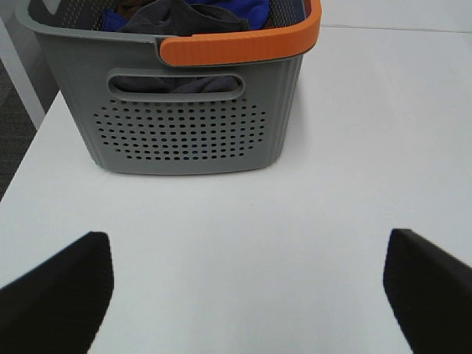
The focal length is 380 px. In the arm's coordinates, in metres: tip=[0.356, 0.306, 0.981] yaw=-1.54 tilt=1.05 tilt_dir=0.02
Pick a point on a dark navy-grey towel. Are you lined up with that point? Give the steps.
Dark navy-grey towel: at (184, 18)
Spot straight below the gripper: below the image
Offset right in the image ≈ -0.071 m
Offset up in the image ≈ 0.379 m
Image right, in the arm's axes = (cos(yaw), sin(yaw)) = (cos(-1.54), sin(-1.54)) = (0.031, -1.000)
Image up, in the arm's axes = (-sin(yaw), cos(yaw)) = (1.000, 0.031)
Move = offset right * image right + offset up * image up = -0.071 * (0.031, -1.000) + 0.379 * (1.000, 0.031) = (0.377, 0.083) m
New position = tip + move = (0.356, 0.306) + (0.377, 0.083) = (0.733, 0.389) m
Distance to move = sqrt(0.377^2 + 0.083^2) = 0.386 m
Lined up (within 0.02 m)? 0.386 >= 0.02, so no
